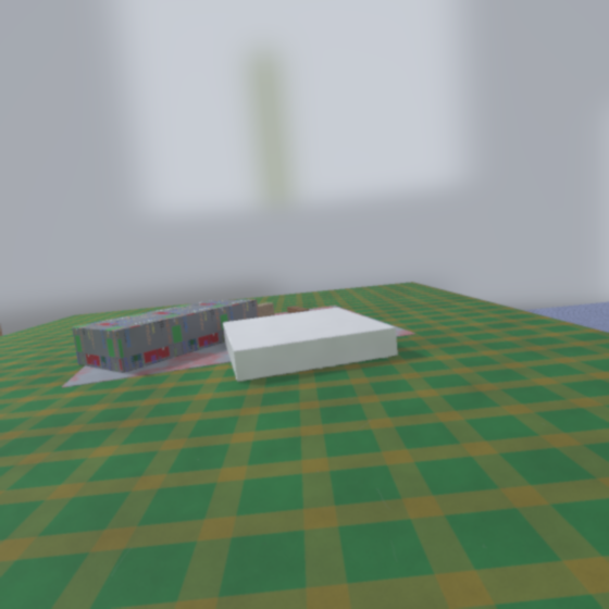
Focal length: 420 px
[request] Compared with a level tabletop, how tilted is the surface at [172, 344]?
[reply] 90 degrees
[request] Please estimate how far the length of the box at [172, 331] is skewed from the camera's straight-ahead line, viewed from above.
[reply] 38 degrees
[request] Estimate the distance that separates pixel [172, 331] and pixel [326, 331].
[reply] 0.190m
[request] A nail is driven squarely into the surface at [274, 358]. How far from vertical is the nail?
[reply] 90 degrees
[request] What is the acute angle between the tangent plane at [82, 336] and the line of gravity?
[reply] 0 degrees
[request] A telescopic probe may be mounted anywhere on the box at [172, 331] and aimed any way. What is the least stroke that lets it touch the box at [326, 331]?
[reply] 0.010m
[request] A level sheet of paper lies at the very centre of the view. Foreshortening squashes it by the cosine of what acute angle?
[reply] 83 degrees
